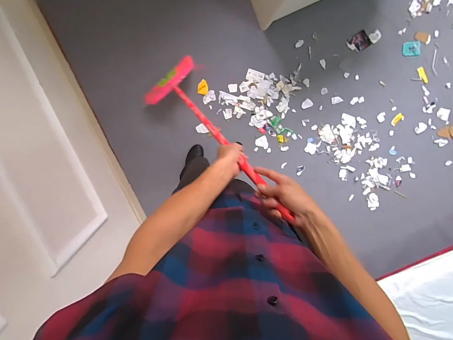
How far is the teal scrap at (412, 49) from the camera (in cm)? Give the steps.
Endpoints: (401, 49), (421, 49)
True size ≈ 11.1 cm
Apparent size = 421 - 401 = 20 px
Focal length ≈ 240 px
Depth = focal length × true size / apparent size = 240 × 11.1 / 20 = 133.2 cm
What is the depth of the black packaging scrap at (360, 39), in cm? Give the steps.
Endpoints: (349, 48), (368, 35)
True size ≈ 13.2 cm
Apparent size = √((368 - 349)² + (48 - 35)²) = 23 px
Depth = focal length × true size / apparent size = 240 × 13.2 / 23 = 137.7 cm
